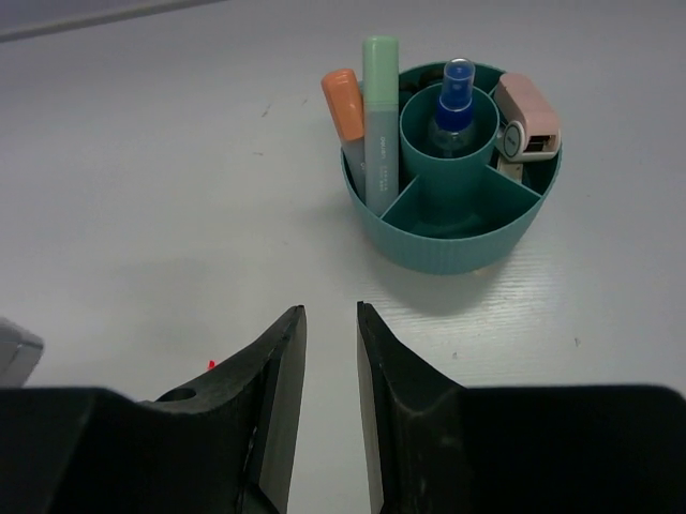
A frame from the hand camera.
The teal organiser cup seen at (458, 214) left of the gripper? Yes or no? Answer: no
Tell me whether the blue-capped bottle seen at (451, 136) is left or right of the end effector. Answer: right
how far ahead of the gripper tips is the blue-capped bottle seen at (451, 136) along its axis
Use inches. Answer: 5.9 inches
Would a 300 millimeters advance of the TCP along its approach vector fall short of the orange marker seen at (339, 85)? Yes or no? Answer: no
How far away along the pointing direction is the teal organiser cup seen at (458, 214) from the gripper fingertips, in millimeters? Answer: 149 millimeters
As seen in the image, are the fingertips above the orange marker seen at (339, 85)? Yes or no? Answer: no
